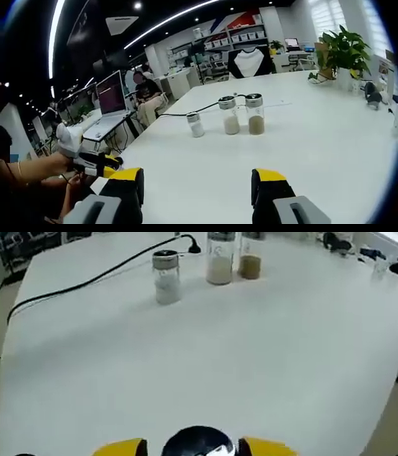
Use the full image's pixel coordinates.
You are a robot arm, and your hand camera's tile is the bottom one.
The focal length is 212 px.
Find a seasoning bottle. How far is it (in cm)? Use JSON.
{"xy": [166, 275], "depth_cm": 34.2}
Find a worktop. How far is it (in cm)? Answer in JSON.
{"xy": [269, 359], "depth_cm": 28.1}
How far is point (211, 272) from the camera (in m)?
0.42
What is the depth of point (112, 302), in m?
0.38
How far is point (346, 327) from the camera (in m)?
0.34
